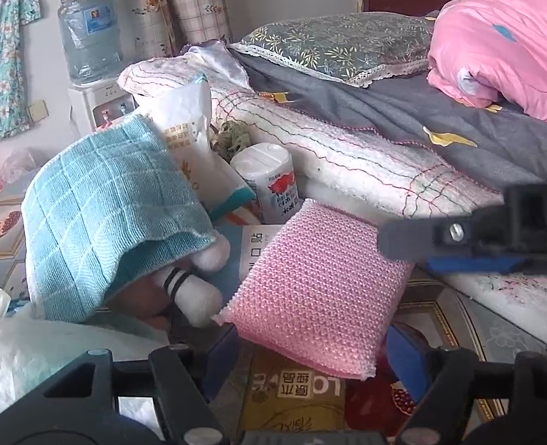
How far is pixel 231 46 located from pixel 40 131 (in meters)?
1.375

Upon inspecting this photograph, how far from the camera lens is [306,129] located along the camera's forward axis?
0.343 metres

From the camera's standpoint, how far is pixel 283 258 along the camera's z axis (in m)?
0.193

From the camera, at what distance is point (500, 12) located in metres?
0.468

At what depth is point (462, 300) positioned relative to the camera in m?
0.236

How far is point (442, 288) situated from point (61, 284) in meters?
0.257

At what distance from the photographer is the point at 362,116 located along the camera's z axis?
0.395 metres

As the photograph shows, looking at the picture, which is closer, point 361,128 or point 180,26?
point 361,128

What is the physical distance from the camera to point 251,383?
190mm

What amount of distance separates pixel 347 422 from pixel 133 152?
223 millimetres

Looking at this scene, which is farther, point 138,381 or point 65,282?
point 65,282

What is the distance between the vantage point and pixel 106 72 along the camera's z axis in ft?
4.717

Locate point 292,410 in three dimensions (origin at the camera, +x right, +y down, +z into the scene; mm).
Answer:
(8, 97, 173)

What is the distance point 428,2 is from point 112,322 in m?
2.842

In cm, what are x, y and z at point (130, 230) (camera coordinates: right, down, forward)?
(-7.5, 0.3, 18.4)

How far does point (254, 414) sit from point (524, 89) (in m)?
0.535

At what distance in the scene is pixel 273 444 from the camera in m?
0.056

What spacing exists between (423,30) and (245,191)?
2.279 ft

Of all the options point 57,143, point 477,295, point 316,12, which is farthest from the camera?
point 316,12

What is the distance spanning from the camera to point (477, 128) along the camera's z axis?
40.1 cm

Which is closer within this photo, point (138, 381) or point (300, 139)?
point (138, 381)

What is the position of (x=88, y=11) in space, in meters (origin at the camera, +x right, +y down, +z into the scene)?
(-0.801, -0.889, 1.230)

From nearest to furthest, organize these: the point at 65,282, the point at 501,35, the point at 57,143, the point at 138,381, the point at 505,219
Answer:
the point at 138,381, the point at 505,219, the point at 65,282, the point at 501,35, the point at 57,143
